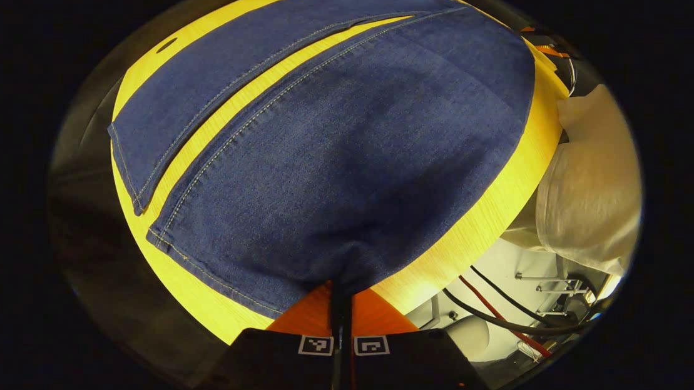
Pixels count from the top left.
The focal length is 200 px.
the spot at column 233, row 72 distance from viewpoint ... 125 millimetres.
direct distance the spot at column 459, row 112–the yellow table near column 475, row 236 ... 110 millimetres.
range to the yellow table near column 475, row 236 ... 133 millimetres.
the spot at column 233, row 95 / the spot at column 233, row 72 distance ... 32 millimetres.
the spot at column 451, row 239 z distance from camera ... 131 millimetres.
